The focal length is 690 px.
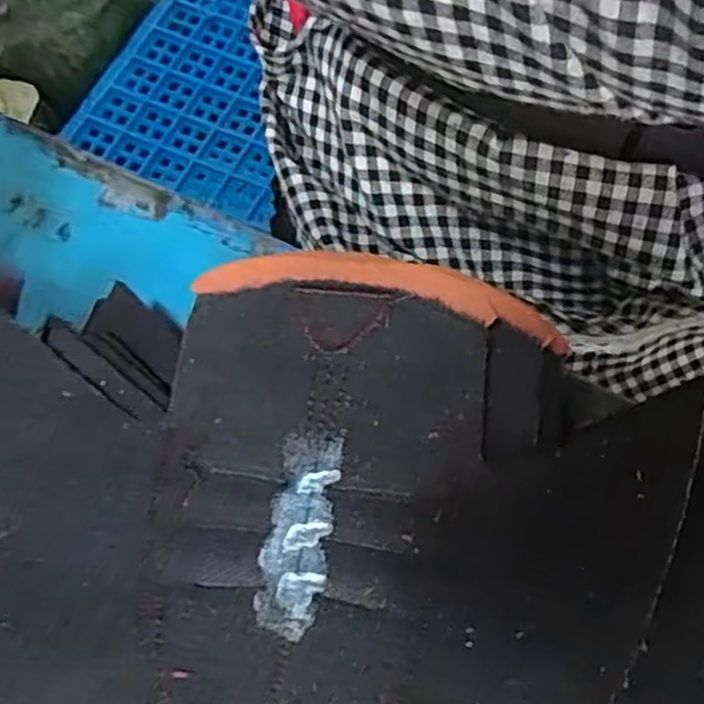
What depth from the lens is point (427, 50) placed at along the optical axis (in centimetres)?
20.9

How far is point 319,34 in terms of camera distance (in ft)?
0.993

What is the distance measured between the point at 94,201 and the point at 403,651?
0.210 m

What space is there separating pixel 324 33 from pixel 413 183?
0.072 meters

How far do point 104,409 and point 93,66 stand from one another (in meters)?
0.785

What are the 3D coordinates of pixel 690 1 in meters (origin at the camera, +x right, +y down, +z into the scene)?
(0.078, -0.080, 0.144)

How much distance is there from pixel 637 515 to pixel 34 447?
0.545ft

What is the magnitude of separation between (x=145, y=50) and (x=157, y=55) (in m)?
0.017

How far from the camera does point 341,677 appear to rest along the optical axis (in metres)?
0.176

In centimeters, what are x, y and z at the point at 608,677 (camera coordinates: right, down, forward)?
(6.2, 7.8, 15.5)

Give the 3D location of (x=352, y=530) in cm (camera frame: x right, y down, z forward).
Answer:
(0.2, 4.8, 18.7)

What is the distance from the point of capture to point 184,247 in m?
0.277

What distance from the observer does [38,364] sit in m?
0.223

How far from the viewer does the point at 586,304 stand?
31.9 cm

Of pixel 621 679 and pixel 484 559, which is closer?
pixel 621 679

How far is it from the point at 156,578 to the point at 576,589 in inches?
4.30

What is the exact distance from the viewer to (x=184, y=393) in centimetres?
21.2

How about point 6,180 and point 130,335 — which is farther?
point 6,180

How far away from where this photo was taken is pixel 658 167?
236mm

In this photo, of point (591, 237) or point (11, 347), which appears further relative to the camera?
point (591, 237)

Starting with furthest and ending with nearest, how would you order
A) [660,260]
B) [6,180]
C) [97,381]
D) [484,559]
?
[6,180] → [660,260] → [97,381] → [484,559]

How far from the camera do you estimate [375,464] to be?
0.192 m

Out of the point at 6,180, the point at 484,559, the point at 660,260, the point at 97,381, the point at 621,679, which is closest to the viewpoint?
the point at 621,679
